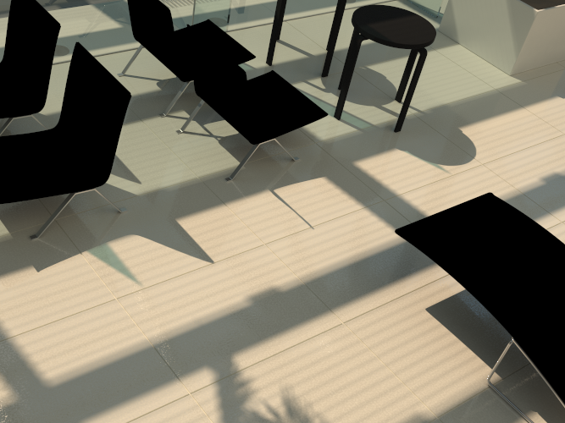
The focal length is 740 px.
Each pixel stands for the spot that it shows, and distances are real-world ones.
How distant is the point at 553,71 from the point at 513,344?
4.17 metres

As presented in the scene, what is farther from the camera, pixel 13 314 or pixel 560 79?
pixel 560 79

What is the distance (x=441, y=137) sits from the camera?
6.55 m

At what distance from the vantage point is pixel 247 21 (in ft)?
24.6

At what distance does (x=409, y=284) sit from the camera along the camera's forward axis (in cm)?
496

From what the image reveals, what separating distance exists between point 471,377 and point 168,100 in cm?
336

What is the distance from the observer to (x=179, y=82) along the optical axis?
6.49 metres

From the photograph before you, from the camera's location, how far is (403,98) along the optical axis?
22.9 ft

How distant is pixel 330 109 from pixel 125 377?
3.44 meters

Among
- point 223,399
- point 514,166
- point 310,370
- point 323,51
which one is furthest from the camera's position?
point 323,51

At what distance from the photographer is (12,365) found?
12.5 feet

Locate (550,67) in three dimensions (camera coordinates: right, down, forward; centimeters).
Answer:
(271, -143, 804)

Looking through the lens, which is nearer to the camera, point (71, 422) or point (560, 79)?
point (71, 422)

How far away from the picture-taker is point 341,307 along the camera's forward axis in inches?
184

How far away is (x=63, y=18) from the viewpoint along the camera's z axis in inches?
243

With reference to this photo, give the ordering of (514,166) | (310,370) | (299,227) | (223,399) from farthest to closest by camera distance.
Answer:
(514,166)
(299,227)
(310,370)
(223,399)

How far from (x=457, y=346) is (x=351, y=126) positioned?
2453 mm

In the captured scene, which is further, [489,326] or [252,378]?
[489,326]

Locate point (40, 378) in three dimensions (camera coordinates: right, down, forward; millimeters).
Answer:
(-1294, 886, 3794)

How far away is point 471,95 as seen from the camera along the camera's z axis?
7.25m

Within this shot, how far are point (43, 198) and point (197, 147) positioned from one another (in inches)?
51.8

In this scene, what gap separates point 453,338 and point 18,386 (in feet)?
8.61

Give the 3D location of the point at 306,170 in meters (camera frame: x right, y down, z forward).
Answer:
(0.18, -0.30, 5.79)
